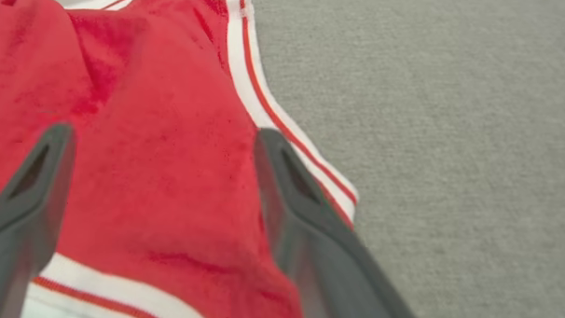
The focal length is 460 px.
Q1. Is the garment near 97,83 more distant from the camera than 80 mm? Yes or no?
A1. Yes

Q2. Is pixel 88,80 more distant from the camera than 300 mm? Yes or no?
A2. No

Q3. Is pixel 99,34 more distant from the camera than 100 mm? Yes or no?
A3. Yes

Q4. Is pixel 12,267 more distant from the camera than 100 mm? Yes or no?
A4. No

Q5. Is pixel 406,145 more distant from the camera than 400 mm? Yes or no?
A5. No

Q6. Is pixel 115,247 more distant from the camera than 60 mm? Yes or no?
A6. Yes

